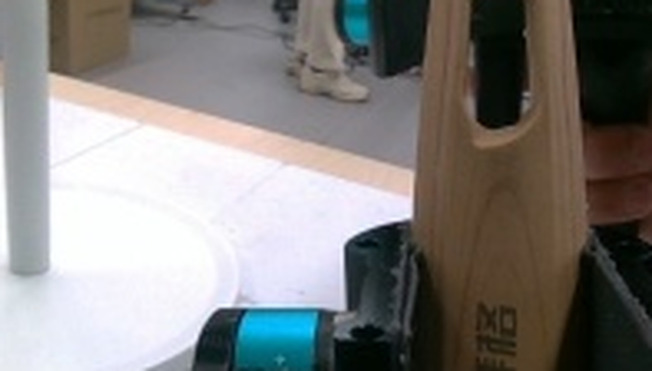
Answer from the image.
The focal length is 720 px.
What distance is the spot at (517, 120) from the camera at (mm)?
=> Its depth is about 85 millimeters.
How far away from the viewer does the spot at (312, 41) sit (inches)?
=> The camera is 114.6 inches from the spot at (312, 41).
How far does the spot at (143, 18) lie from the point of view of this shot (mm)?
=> 3639 millimeters, roughly.
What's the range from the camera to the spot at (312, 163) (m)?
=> Roughly 0.598 meters from the viewpoint.
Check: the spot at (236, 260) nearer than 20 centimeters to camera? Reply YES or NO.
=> NO.
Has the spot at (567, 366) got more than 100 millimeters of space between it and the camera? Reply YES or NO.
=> NO.
